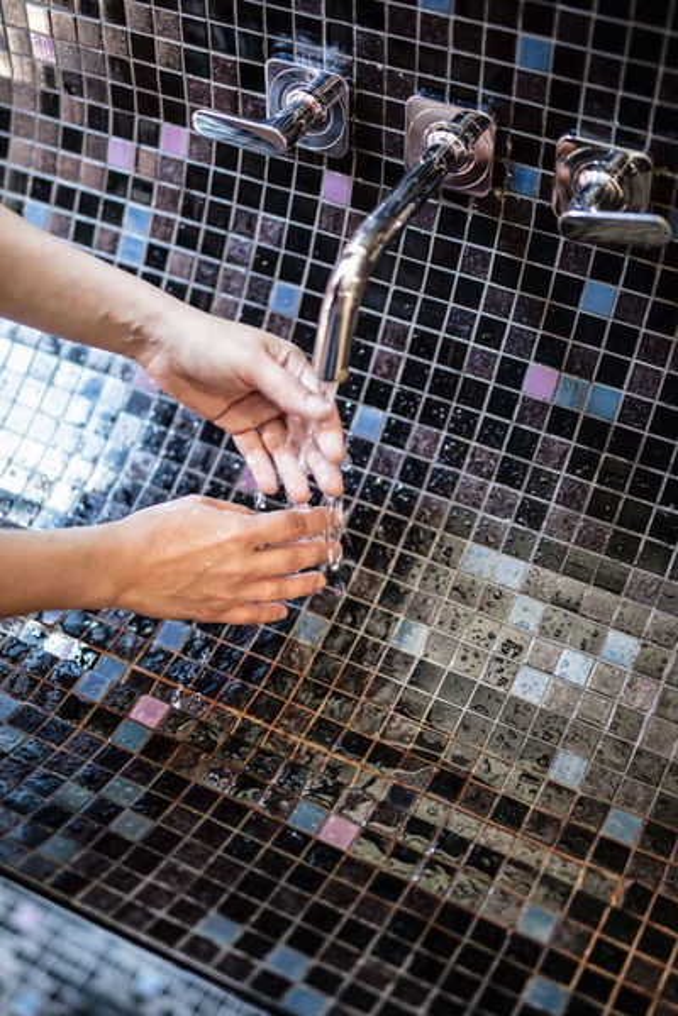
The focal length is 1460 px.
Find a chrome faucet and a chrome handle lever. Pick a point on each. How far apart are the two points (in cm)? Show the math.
Chrome faucet: pixel (429, 168), depth ≈ 96.3 cm
Chrome handle lever: pixel (287, 114), depth ≈ 100.1 cm
Gap in the image plane ≈ 10.6 cm
Depth gap = 100.1 − 96.3 = 3.8 cm
Straight-line distance = √(gap in the image plane² + depth gap²) = √(10.6² + 3.8²) = 11.3 cm
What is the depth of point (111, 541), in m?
0.958
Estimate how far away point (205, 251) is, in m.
1.159
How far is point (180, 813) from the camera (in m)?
0.983
